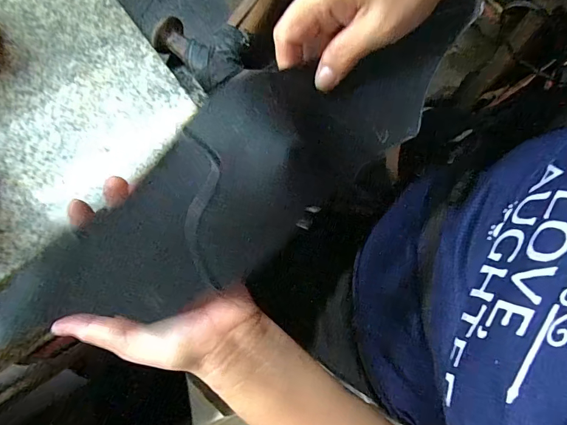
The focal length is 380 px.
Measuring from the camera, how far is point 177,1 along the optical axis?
33.8 cm

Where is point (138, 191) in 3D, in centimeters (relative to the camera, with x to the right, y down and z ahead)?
(-8.0, -1.1, 21.7)

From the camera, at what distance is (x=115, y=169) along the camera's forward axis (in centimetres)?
28.8

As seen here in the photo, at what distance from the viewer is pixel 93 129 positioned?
0.297 metres

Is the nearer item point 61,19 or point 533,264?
point 533,264

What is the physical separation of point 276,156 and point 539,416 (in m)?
0.186

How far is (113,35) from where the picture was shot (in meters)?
0.315

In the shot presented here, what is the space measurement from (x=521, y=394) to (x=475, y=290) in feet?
0.250

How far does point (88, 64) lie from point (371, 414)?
1.118ft

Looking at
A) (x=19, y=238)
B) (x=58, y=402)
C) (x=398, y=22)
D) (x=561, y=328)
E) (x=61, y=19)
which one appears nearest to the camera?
(x=561, y=328)

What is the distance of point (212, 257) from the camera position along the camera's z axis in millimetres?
232

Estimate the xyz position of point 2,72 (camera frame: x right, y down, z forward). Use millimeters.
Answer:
(-218, -108, 314)

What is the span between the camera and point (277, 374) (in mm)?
241

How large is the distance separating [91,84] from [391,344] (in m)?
0.338

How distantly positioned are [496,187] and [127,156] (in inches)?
10.80

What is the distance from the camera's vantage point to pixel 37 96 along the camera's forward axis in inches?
12.06

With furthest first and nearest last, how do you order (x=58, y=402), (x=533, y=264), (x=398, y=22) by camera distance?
(x=58, y=402)
(x=398, y=22)
(x=533, y=264)

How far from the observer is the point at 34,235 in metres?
0.279

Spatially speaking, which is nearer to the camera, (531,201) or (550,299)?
(550,299)

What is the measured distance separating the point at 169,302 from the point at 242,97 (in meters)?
0.129

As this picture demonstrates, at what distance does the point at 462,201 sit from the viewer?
0.982 ft

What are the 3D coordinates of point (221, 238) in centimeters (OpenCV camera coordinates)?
(-3.7, 1.6, 23.2)

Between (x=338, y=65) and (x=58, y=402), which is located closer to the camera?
(x=338, y=65)
